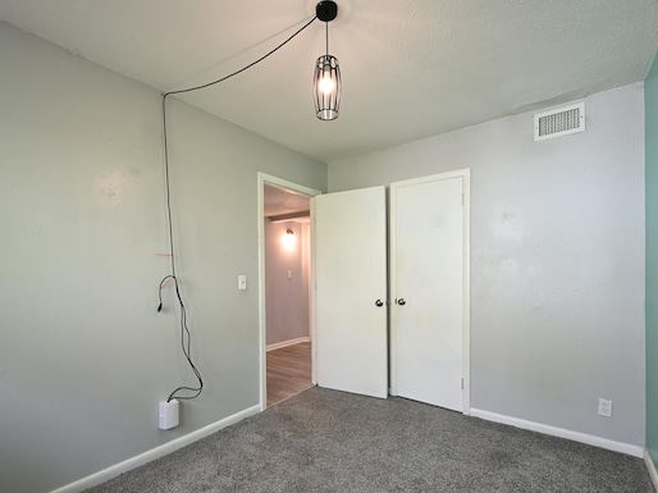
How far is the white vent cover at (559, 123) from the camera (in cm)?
238.1
